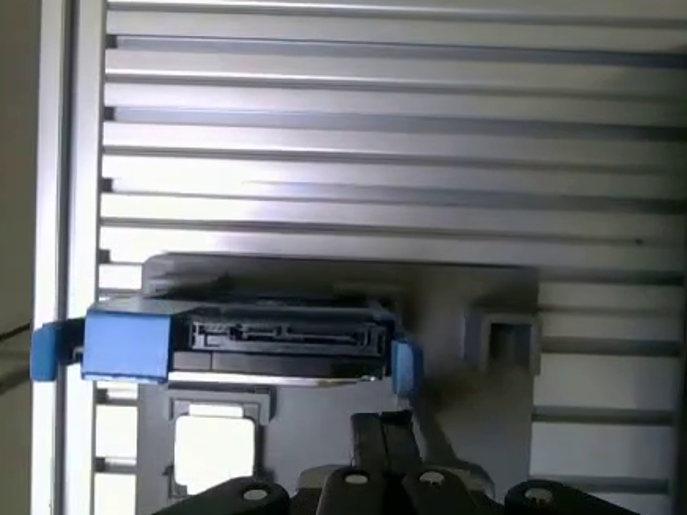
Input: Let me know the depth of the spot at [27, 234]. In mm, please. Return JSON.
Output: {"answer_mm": 1170}
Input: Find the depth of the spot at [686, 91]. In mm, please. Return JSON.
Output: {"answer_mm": 339}
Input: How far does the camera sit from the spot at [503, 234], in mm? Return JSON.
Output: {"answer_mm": 343}
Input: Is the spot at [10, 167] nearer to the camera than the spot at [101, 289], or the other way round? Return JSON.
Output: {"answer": "spot at [101, 289]"}
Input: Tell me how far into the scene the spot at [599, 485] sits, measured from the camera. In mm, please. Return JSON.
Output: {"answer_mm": 350}
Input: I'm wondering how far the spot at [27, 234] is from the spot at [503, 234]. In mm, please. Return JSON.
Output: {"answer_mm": 1078}
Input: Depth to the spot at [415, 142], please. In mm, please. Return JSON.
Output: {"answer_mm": 341}
